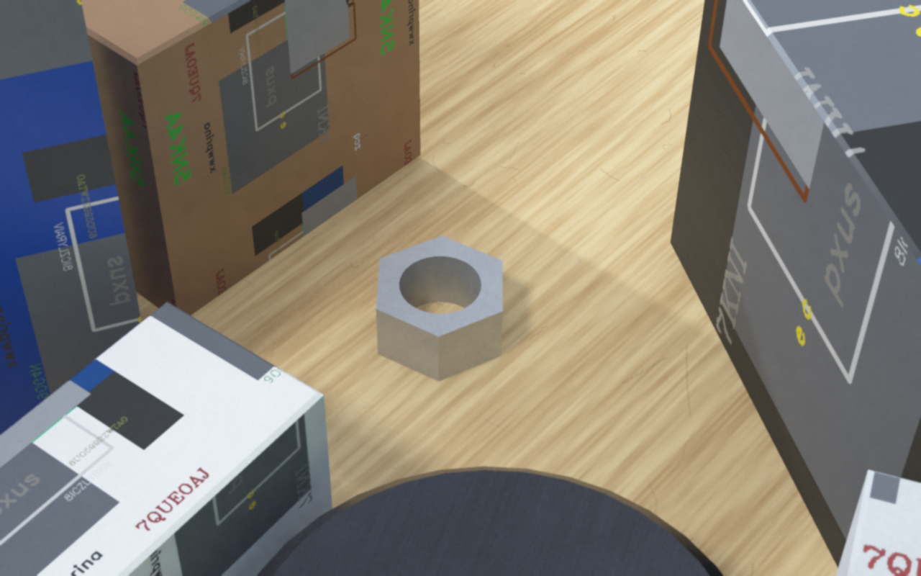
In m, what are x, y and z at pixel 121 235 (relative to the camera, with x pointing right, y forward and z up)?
(-0.060, 0.277, 0.009)

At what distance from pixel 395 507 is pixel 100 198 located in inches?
2.89

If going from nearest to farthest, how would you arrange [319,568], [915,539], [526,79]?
1. [915,539]
2. [319,568]
3. [526,79]

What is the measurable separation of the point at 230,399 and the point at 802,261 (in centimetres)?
10.4

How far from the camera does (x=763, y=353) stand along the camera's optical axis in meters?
0.309

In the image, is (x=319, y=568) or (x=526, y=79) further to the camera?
(x=526, y=79)

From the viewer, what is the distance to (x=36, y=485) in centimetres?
24.8

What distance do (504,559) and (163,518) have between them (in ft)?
0.176

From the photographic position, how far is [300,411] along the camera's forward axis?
0.260m

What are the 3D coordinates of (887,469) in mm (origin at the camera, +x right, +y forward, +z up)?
(71, 263, -30)

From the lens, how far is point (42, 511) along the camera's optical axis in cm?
24.4

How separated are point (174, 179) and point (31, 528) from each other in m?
0.090

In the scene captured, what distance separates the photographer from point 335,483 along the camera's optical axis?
0.304 meters

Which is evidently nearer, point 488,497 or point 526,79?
point 488,497

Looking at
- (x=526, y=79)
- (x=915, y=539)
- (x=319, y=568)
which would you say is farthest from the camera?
(x=526, y=79)

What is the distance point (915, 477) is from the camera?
25.3 centimetres

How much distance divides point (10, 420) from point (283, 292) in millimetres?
68

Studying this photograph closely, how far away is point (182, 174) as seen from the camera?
0.311m

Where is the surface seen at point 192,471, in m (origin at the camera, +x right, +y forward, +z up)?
(-0.043, 0.250, -0.029)

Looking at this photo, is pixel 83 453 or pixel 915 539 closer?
pixel 915 539

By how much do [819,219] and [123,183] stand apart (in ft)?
0.449

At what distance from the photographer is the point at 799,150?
276 mm

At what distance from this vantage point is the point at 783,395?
30.2 cm
